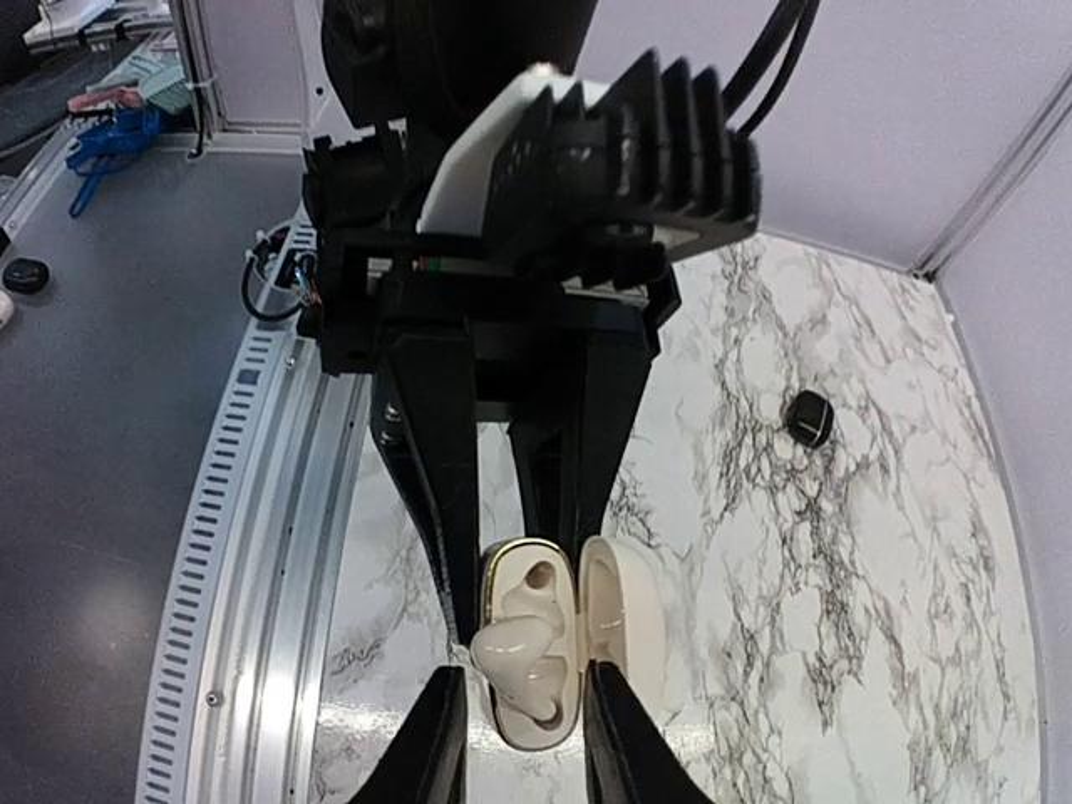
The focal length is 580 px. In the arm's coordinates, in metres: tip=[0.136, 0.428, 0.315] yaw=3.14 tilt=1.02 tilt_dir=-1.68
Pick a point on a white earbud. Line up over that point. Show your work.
White earbud: at (508, 649)
Where the gripper would land: (505, 698)
Offset right in the picture ~ 0.000 m
Offset up in the picture ~ 0.011 m
Picture right, in the arm's axes = (cos(yaw), sin(yaw)) = (cos(3.14), sin(3.14)) = (-1.000, 0.002)
Picture up, in the arm's axes = (-sin(yaw), cos(yaw)) = (-0.002, -1.000)
Move = offset right * picture right + offset up * picture up = 0.000 * (-1.000, 0.002) + 0.011 * (-0.002, -1.000) = (0.000, -0.011) m
Goal = tip + move = (0.136, 0.428) + (0.000, -0.011) = (0.136, 0.417) m
Length of the move = sqrt(0.000**2 + (-0.011)**2) = 0.011 m
Lined up to begin with (within 0.02 m)? 0.011 < 0.02, so yes
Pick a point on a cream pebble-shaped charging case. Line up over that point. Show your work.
Cream pebble-shaped charging case: at (605, 618)
Where the gripper would land: (505, 698)
Offset right in the picture ~ 0.023 m
Offset up in the picture ~ 0.018 m
Picture right, in the arm's axes = (cos(yaw), sin(yaw)) = (cos(3.14), sin(3.14)) = (-1.000, 0.002)
Picture up, in the arm's axes = (-sin(yaw), cos(yaw)) = (-0.002, -1.000)
Move = offset right * picture right + offset up * picture up = 0.023 * (-1.000, 0.002) + 0.018 * (-0.002, -1.000) = (-0.023, -0.018) m
Goal = tip + move = (0.136, 0.428) + (-0.023, -0.018) = (0.113, 0.410) m
Length of the move = sqrt((-0.023)**2 + (-0.018)**2) = 0.029 m
Lined up to begin with (within 0.02 m)? 0.029 >= 0.02, so no
